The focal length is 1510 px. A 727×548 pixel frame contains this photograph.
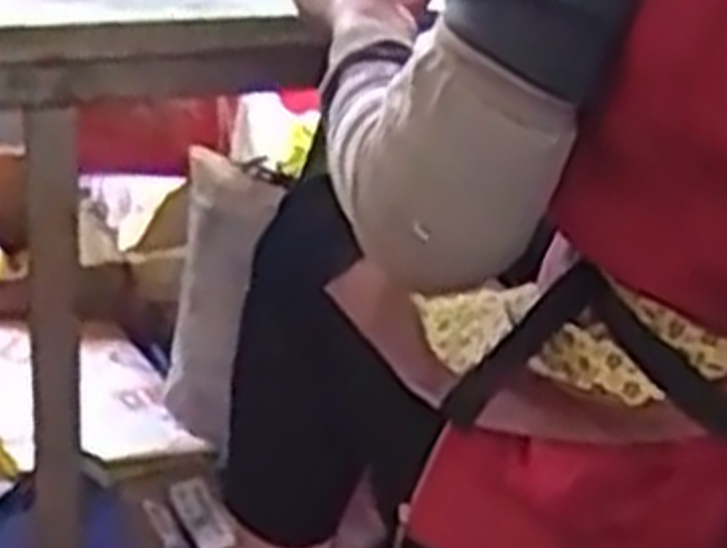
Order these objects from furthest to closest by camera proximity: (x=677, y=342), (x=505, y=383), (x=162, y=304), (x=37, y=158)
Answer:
(x=162, y=304)
(x=37, y=158)
(x=505, y=383)
(x=677, y=342)

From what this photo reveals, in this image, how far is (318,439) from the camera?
114.9 centimetres

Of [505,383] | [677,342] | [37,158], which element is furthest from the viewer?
[37,158]

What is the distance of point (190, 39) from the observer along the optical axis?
1.05 m

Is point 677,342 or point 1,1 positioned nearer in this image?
point 677,342

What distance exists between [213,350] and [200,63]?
50.4 centimetres

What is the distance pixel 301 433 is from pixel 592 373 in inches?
15.51

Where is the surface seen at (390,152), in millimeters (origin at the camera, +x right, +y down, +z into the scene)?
(14, -62, 776)

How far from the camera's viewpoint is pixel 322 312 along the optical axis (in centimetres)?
112.3

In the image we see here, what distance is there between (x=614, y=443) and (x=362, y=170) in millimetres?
201

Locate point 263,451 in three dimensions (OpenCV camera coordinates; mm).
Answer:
(-79, 142, 1217)

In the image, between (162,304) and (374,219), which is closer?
(374,219)

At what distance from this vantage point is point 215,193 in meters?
1.50

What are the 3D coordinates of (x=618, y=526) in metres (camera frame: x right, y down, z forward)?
(0.138, 0.137, 0.804)

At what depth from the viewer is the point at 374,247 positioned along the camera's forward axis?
2.669ft

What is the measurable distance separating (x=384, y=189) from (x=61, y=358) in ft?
1.43

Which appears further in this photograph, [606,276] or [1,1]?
[1,1]

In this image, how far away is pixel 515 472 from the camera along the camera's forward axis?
0.86 m

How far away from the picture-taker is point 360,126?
824mm

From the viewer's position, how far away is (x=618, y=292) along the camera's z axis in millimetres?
807

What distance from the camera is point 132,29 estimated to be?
1.07 metres

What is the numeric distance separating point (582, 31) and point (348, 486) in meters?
0.50

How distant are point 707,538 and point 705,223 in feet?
0.55
